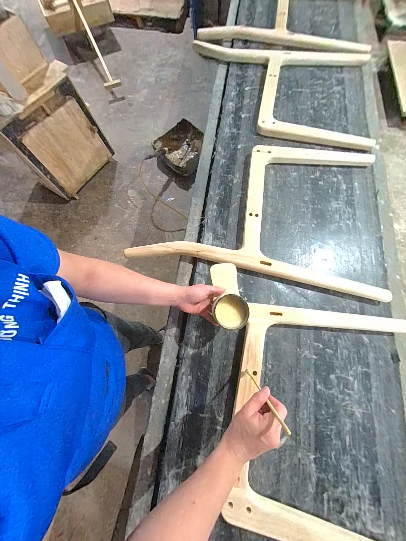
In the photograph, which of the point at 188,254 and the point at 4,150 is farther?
the point at 4,150

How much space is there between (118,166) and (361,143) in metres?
1.562

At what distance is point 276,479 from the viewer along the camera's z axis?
451 millimetres

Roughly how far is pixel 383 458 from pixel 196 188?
92.1 centimetres

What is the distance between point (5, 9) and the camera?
0.766 m

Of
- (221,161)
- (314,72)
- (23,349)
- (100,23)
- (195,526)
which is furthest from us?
(100,23)

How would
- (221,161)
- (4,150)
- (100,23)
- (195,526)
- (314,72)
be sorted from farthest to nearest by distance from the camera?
1. (100,23)
2. (4,150)
3. (314,72)
4. (221,161)
5. (195,526)

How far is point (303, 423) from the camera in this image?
0.480 metres

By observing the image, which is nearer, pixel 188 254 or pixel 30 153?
pixel 188 254

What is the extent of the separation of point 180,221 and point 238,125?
2.475 feet

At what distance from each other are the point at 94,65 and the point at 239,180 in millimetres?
1830

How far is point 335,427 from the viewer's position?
1.554ft

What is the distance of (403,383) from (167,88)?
101.01 inches

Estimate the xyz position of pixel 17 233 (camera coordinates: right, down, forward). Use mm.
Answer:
(-213, -42, 219)

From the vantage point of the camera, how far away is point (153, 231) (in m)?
1.438

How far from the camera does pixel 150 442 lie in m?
0.485

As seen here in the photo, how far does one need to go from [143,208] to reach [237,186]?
0.982 metres

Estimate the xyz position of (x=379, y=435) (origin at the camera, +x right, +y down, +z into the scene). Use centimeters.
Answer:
(43.0, 40.1, 46.5)

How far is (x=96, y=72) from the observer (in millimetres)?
1553

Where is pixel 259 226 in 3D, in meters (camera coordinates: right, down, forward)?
(0.184, -0.144, 0.623)

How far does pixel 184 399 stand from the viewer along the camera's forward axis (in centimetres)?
50.2

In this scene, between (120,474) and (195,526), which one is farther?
(120,474)

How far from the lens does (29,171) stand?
3.738ft
